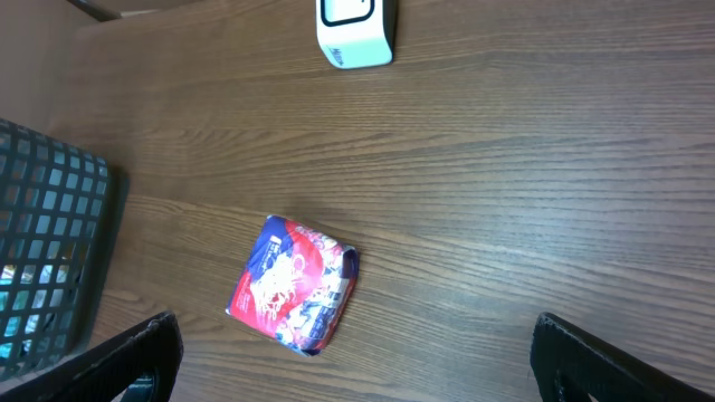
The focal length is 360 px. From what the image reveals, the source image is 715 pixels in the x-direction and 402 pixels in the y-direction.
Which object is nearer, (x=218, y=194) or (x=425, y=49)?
(x=425, y=49)

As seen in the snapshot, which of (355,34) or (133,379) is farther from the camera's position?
(355,34)

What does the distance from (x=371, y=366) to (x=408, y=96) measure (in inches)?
12.73

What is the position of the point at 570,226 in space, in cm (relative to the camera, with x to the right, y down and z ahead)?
(21.0, 2.6, 35.0)

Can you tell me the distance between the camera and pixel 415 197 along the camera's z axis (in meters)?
0.42

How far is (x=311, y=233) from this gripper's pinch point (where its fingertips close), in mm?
319

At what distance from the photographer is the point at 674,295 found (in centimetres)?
30.7

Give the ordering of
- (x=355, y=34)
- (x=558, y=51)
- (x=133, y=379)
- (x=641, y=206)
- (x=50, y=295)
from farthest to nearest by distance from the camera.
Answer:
(x=50, y=295)
(x=355, y=34)
(x=558, y=51)
(x=641, y=206)
(x=133, y=379)

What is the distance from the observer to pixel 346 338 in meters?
0.42

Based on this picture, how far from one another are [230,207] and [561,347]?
51.4cm

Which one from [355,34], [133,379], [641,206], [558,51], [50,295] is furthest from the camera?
[50,295]

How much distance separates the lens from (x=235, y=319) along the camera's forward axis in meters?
0.50

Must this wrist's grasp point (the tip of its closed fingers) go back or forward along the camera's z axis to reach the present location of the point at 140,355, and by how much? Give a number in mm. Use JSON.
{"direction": "back", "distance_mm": 17}

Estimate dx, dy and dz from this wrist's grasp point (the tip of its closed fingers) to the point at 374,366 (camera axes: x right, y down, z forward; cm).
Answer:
(2.3, 15.2, 30.7)

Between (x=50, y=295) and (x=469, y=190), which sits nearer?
(x=469, y=190)

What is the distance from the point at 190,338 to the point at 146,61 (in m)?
0.54

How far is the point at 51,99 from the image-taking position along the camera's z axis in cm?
84.5

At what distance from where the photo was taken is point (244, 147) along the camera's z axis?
1.810 feet

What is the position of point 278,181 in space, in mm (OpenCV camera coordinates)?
(-106, -25, 511)

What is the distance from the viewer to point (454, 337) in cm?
37.4

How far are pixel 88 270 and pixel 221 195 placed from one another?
10.20 inches

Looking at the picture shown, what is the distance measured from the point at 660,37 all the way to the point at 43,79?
1139 millimetres

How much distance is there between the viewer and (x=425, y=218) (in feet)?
1.35

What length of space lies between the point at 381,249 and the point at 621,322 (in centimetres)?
23.7

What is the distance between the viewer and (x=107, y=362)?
0.07 meters

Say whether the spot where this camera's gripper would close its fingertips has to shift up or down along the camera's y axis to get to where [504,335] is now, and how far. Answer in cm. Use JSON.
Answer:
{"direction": "down", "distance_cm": 9.9}

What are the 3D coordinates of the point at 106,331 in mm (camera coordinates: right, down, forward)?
(-414, 221, 600)
